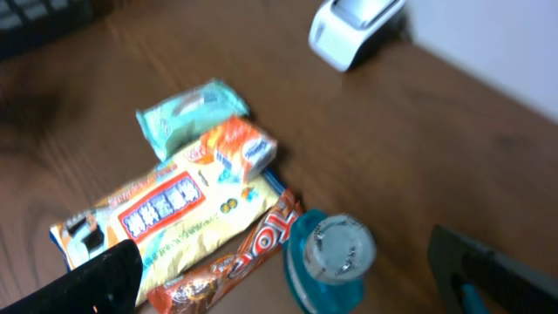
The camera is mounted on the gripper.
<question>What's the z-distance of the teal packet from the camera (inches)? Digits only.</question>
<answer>13</answer>
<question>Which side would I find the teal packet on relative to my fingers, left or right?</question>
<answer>left</answer>
